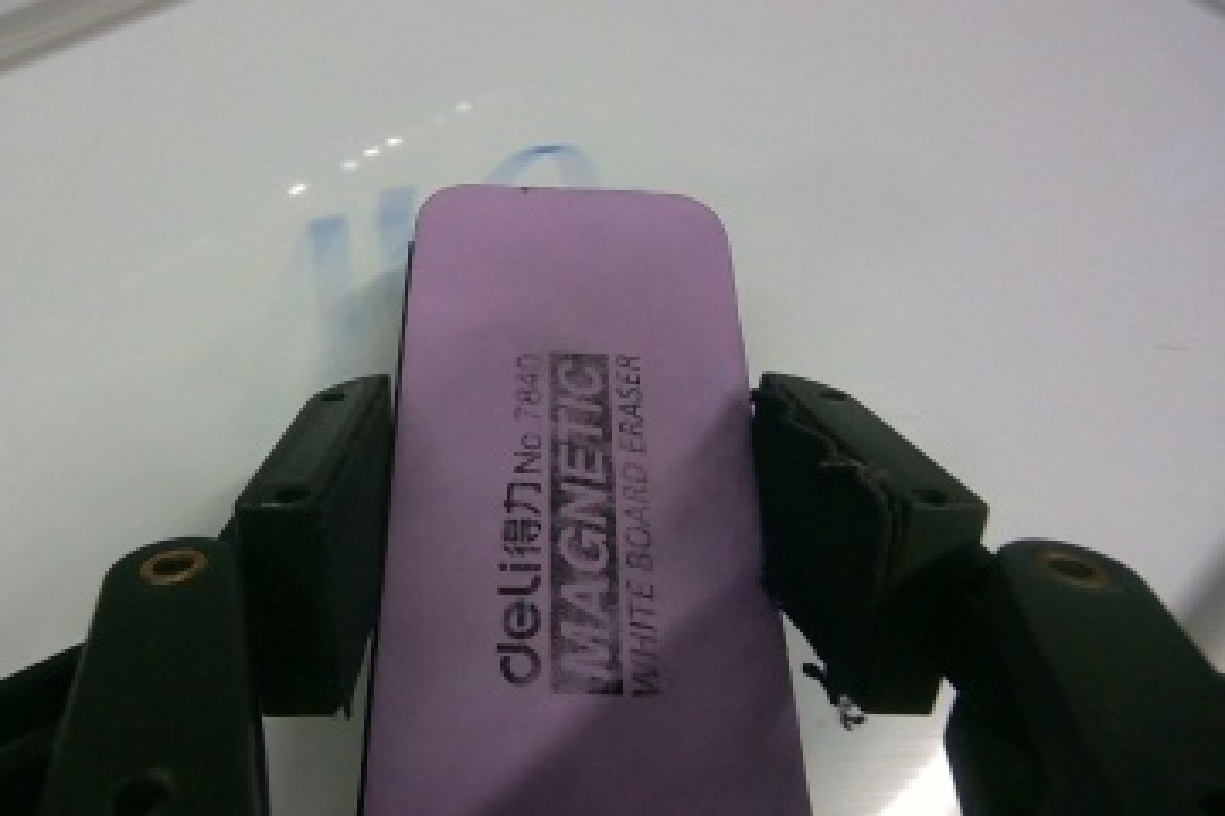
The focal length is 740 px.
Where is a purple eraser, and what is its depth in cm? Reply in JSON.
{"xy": [580, 668], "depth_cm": 7.8}
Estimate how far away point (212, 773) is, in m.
0.046
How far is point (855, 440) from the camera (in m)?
0.077
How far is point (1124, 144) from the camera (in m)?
0.175
